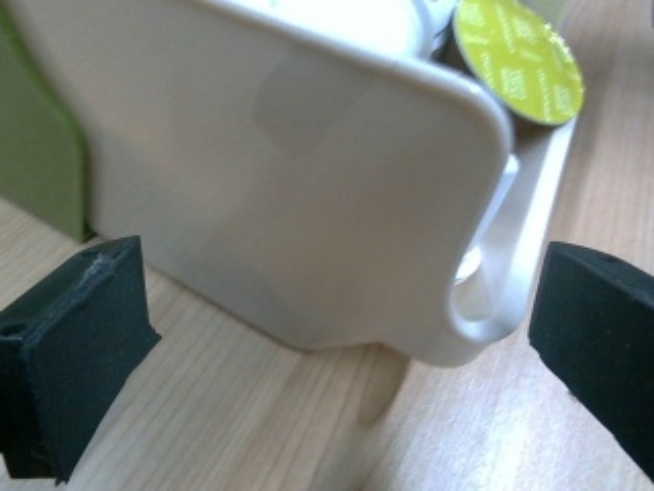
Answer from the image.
Find the distance between the spot at (444, 279) and the camera.
A: 41 cm
B: 88 cm
C: 9 cm
D: 19 cm
Answer:
C
Is the spot at (368, 301) or is the spot at (644, 449) the farther one from the camera?
A: the spot at (368, 301)
B: the spot at (644, 449)
Answer:
A
Estimate the camera's range to the spot at (270, 158).
A: 21 cm
B: 32 cm
C: 13 cm
D: 9 cm
Answer:
D
What depth would a depth sensor at the camera report for the spot at (370, 426)?
A: 7 cm
B: 14 cm
Answer:
B
Find the distance between the spot at (370, 426) and the spot at (368, 301).
A: 3 cm
B: 2 cm
C: 6 cm
Answer:
C
I'd like the distance from the camera to the spot at (135, 162).
A: 5 cm
B: 11 cm
C: 4 cm
D: 8 cm
Answer:
B
Can you tell how far the spot at (168, 354) is from the camera?
A: 68 cm
B: 15 cm
C: 32 cm
D: 147 cm
Answer:
B
